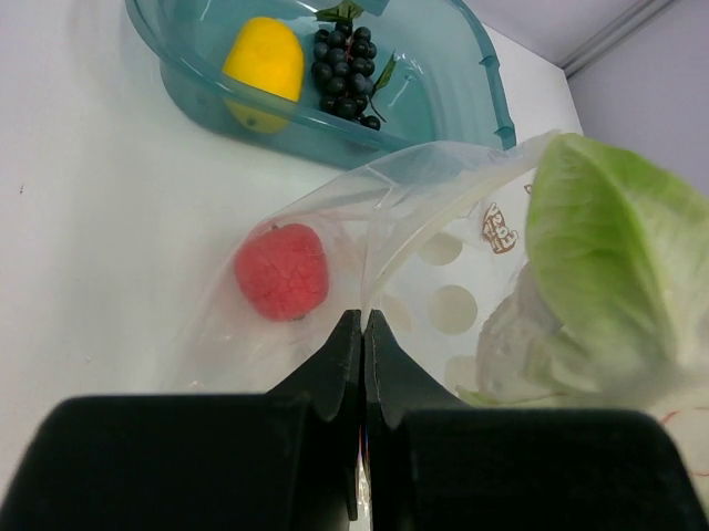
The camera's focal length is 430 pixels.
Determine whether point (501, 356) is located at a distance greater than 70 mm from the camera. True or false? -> True.
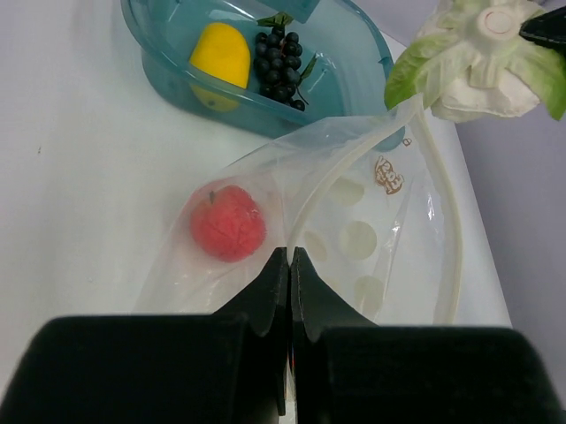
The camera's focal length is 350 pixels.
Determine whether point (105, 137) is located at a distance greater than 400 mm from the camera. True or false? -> False.
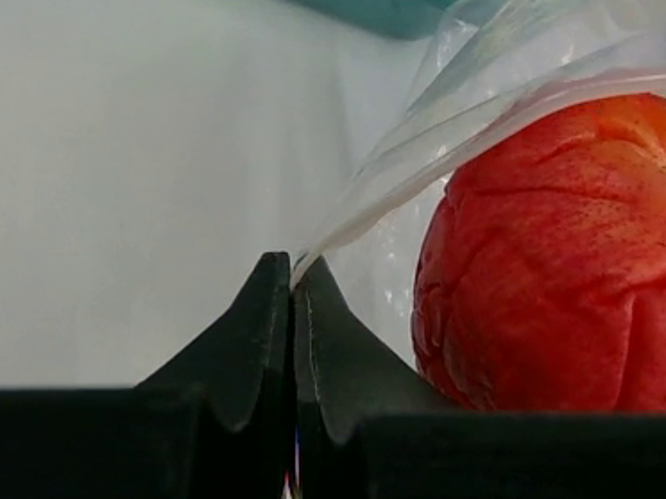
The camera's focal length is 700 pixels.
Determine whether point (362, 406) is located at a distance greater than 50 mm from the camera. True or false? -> True.
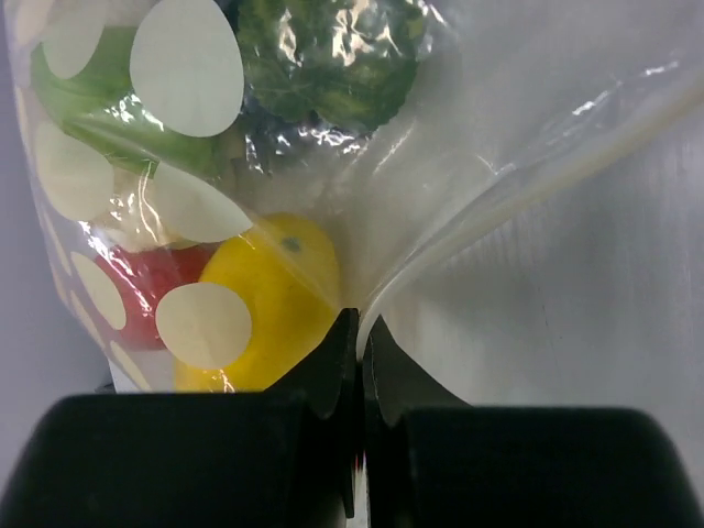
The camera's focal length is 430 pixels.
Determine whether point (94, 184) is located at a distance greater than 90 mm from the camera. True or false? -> True.
